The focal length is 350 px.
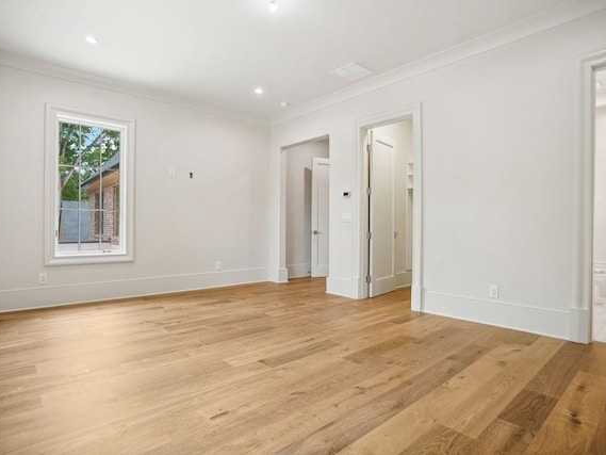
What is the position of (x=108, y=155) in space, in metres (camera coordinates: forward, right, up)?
(4.63, -2.65, 0.98)

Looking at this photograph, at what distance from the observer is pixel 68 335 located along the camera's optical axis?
9.87 ft

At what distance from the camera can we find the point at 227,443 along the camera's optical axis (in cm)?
153

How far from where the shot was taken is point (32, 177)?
12.9 feet

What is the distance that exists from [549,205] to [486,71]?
4.80ft

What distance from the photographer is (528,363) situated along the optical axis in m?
2.53

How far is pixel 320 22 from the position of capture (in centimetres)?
323

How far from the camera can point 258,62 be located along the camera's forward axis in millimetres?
4008

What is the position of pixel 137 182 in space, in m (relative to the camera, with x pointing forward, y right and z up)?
(4.73, -2.29, 0.62)

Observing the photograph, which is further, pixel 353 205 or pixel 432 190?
pixel 353 205

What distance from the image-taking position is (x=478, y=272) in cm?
360

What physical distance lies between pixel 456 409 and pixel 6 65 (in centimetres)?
528

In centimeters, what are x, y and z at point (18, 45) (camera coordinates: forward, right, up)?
(354, -298, 190)

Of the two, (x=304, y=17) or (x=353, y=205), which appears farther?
(x=353, y=205)

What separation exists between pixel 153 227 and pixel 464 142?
4.09m

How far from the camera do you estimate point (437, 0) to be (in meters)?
2.93

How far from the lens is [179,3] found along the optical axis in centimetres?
291

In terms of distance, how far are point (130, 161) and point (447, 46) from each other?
13.5ft

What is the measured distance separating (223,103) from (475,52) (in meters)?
3.47

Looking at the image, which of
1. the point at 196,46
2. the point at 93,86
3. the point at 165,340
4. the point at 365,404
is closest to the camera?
the point at 365,404

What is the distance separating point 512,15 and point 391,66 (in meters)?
1.28

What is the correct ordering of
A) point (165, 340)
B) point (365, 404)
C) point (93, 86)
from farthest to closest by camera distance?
point (93, 86), point (165, 340), point (365, 404)

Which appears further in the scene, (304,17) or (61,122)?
(61,122)
